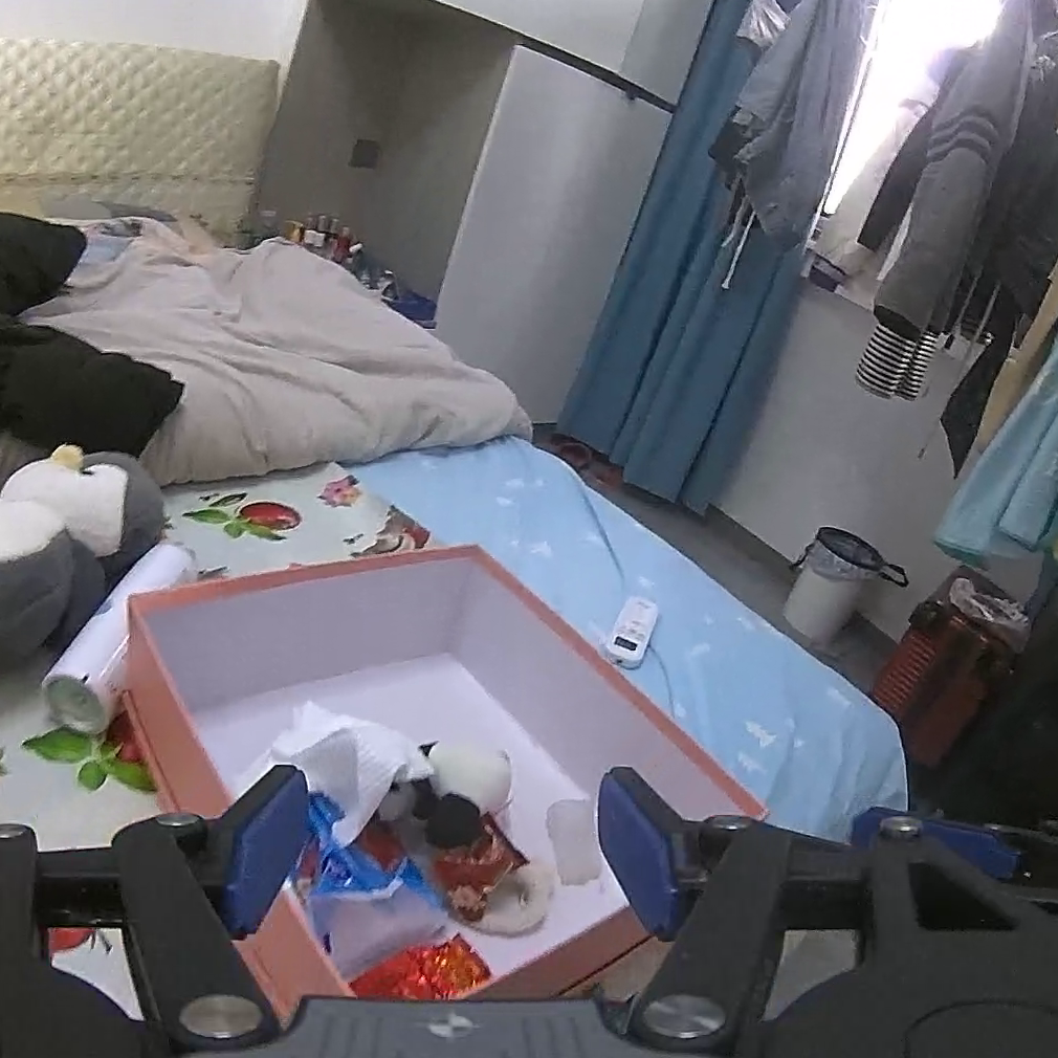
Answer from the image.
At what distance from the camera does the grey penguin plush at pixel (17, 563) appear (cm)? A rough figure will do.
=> 52 cm
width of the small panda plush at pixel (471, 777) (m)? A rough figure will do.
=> 0.06 m
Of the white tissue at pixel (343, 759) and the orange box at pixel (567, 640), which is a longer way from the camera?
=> the orange box
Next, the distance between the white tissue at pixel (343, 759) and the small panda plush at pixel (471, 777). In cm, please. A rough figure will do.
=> 10 cm
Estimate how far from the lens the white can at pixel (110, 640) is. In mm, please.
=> 557 mm
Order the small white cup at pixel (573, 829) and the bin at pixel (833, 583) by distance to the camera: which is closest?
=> the small white cup
